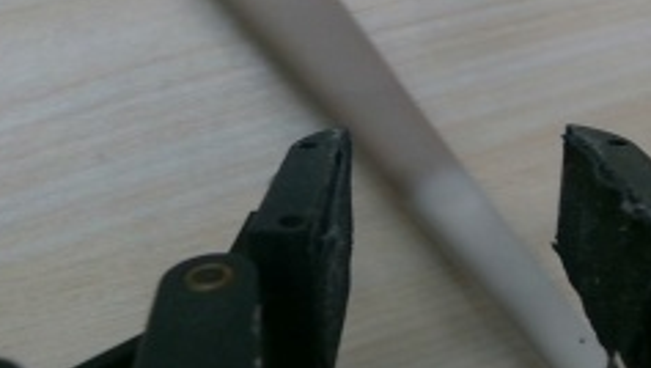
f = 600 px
Q1. What distance is the point at (56, 314) from the camera at? In mm, please. Just the number.
A1. 148

Q2. I need the actual distance from the point at (361, 328) to the point at (207, 105), not the on-screen one. In mm, please. Just the number.
A2. 66

Q3. How distant is the point at (56, 314) from the point at (495, 196)? In mm, please. Just the number.
A3. 108

Q4. Is the camera more than 100 millimetres away from the point at (207, 105)?
A4. Yes.

Q5. Could you check if the point at (267, 59) is closer to the camera than 300 millimetres?
A5. Yes.

Q6. Checking: how far is the point at (361, 328) from my camera right now? In mm, please. Just the number.
A6. 149

Q7. From the camera, how far is the point at (234, 94)? In mm, please. Just the number.
A7. 150

